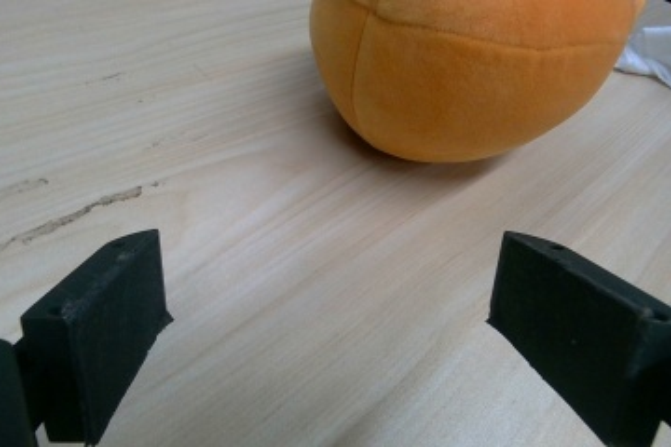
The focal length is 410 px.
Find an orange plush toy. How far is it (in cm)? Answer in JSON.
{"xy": [465, 75], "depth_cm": 13.7}
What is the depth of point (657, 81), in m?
0.31
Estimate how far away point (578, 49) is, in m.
0.14
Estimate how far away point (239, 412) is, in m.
0.12
